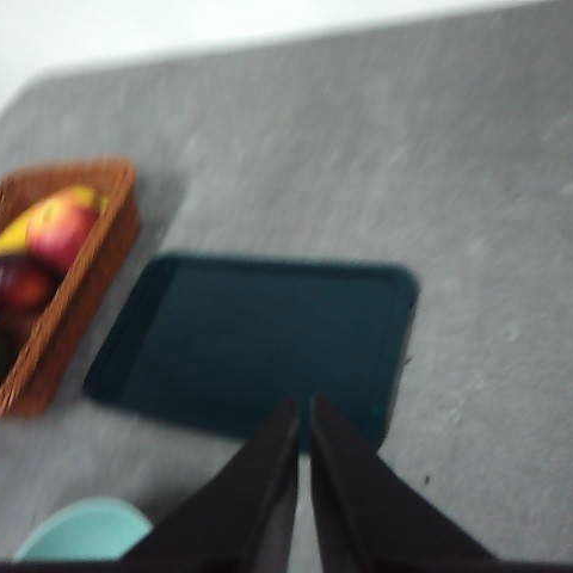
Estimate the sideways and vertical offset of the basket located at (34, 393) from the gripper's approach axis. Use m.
Move the gripper 0.223 meters left and 0.175 meters down.

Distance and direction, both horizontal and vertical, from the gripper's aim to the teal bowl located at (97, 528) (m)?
Shift it 0.133 meters left and 0.202 meters down.

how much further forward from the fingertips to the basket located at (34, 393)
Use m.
0.283 meters in the pointing direction.

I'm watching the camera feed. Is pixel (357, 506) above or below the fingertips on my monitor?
In the image, pixel (357, 506) is below the fingertips.

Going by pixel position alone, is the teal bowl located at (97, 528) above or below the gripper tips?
In the image, the teal bowl located at (97, 528) is below the gripper tips.

